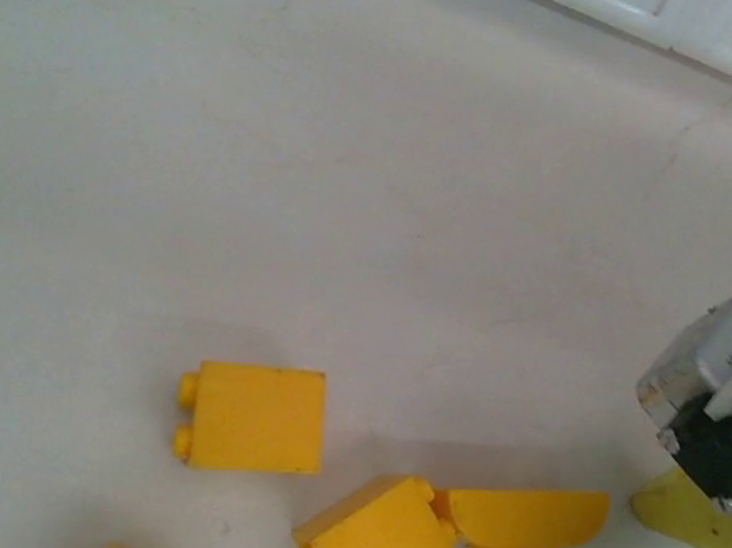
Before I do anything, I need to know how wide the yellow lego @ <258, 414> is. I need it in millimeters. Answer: 38 mm
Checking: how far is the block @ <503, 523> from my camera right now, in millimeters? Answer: 219 mm
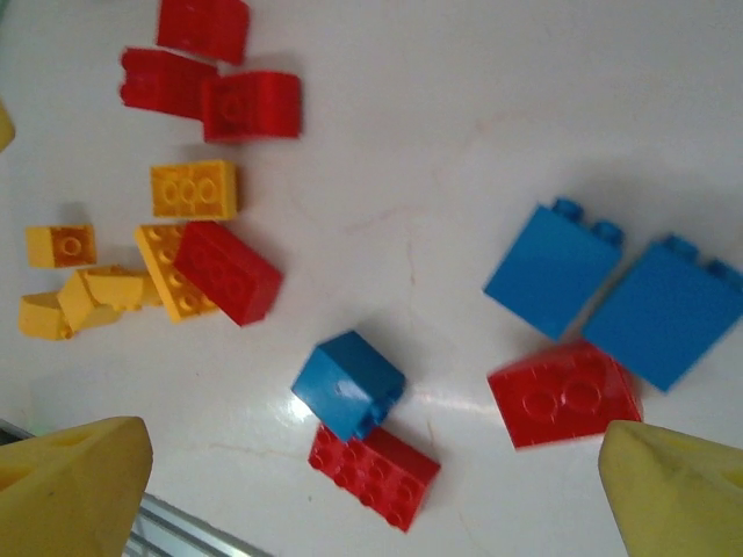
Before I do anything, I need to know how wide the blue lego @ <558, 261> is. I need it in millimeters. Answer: 31 mm
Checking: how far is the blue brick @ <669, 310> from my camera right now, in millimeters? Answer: 142 mm
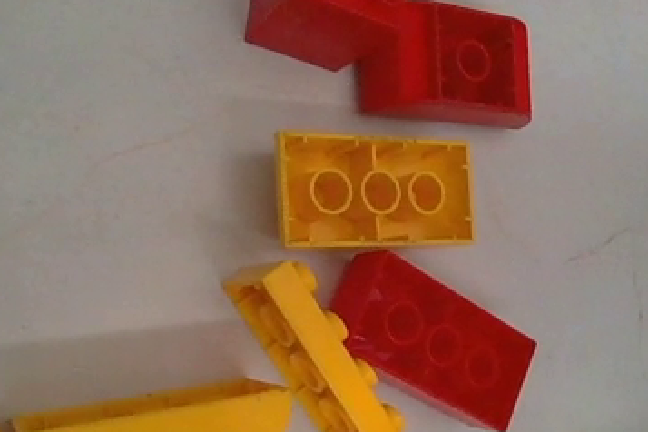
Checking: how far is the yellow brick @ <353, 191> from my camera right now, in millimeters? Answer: 202 mm
